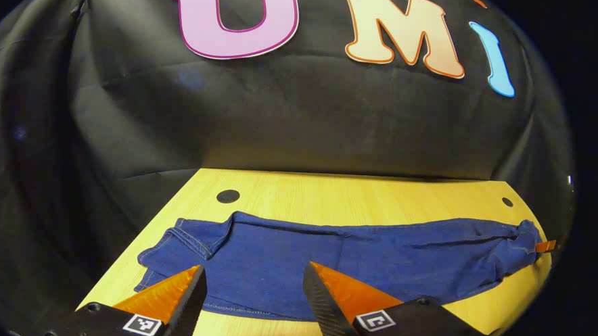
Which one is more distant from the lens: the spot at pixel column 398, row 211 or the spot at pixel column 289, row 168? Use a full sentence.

Between the spot at pixel column 398, row 211 and the spot at pixel column 289, row 168, the one lying at greater depth is the spot at pixel column 289, row 168.

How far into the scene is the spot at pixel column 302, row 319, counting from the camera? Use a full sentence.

The camera sees the spot at pixel column 302, row 319 at a depth of 20.0 cm.

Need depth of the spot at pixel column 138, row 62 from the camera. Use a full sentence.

The camera is separated from the spot at pixel column 138, row 62 by 38.1 cm.

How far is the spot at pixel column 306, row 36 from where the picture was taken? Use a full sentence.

Along the camera's viewing axis, the spot at pixel column 306, row 36 is 37.2 cm out.

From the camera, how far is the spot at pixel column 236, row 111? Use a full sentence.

The z-distance from the camera to the spot at pixel column 236, row 111 is 46.9 cm.

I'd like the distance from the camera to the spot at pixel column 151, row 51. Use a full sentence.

Judging by eye, the spot at pixel column 151, row 51 is 37.1 cm from the camera.

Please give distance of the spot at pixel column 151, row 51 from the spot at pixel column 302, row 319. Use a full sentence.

The real-world distance between the spot at pixel column 151, row 51 and the spot at pixel column 302, row 319 is approximately 67.5 cm.

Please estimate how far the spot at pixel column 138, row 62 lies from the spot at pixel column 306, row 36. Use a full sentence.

The real-world distance between the spot at pixel column 138, row 62 and the spot at pixel column 306, row 36 is approximately 42.3 cm.

